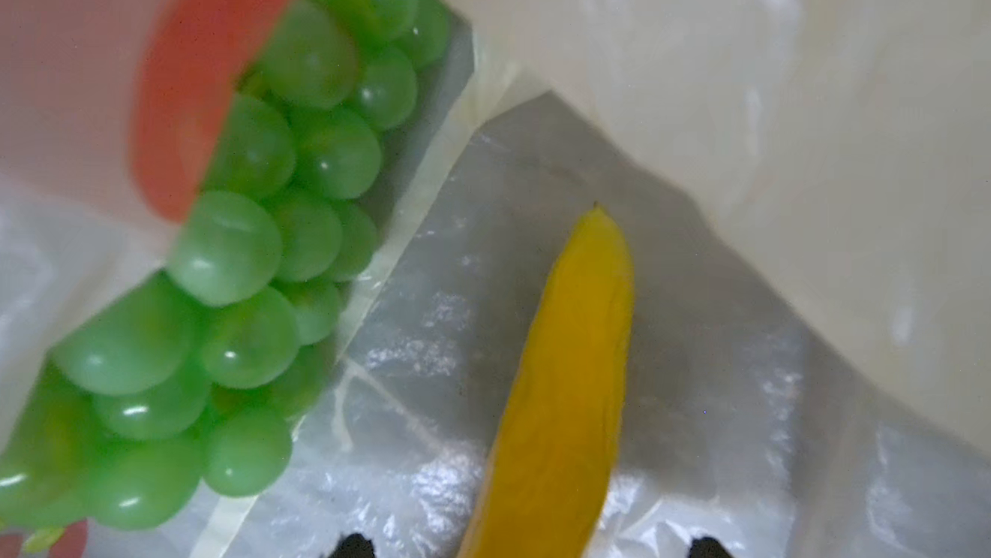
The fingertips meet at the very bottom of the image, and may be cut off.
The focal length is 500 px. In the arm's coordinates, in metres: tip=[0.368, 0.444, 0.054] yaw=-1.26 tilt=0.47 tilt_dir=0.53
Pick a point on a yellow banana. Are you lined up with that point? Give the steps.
Yellow banana: at (556, 446)
Going straight down, the gripper lands at: (531, 536)
Error right in the image: about 0.005 m
Error up in the image: about 0.015 m
Image right, in the arm's axes = (cos(yaw), sin(yaw)) = (cos(-1.26), sin(-1.26)) = (0.306, -0.952)
Image up, in the arm's axes = (-sin(yaw), cos(yaw)) = (0.952, 0.306)
Move = error right * image right + error up * image up = 0.005 * (0.306, -0.952) + 0.015 * (0.952, 0.306) = (0.016, 0.000) m
Target = tip + move = (0.368, 0.444) + (0.016, 0.000) = (0.384, 0.444) m
Length of the move = sqrt(0.016^2 + 0.000^2) = 0.016 m
Lined up (within 0.02 m)? 0.016 < 0.02, so yes
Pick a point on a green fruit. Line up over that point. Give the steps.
Green fruit: at (226, 255)
Going straight down, the gripper lands at: (531, 536)
Error right in the image: about -0.048 m
Error up in the image: about 0.052 m
Image right, in the arm's axes = (cos(yaw), sin(yaw)) = (cos(-1.26), sin(-1.26)) = (0.306, -0.952)
Image up, in the arm's axes = (-sin(yaw), cos(yaw)) = (0.952, 0.306)
Move = error right * image right + error up * image up = -0.048 * (0.306, -0.952) + 0.052 * (0.952, 0.306) = (0.035, 0.062) m
Target = tip + move = (0.368, 0.444) + (0.035, 0.062) = (0.403, 0.506) m
Length of the move = sqrt(0.035^2 + 0.062^2) = 0.071 m
Lined up before moving (within 0.02 m)? 0.071 >= 0.02, so no
